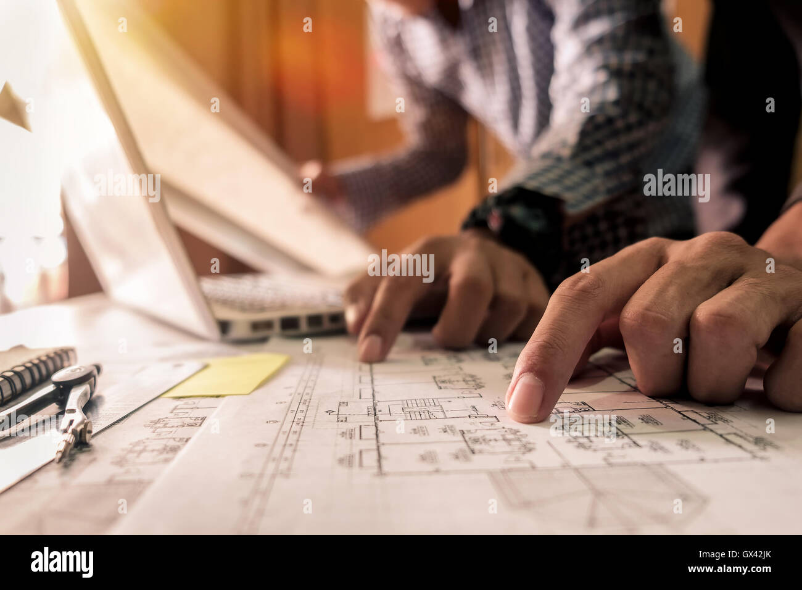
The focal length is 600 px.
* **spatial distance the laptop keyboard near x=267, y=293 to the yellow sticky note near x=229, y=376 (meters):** 0.210
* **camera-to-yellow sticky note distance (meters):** 0.317
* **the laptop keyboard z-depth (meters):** 0.521
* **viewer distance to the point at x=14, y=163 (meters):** 0.302
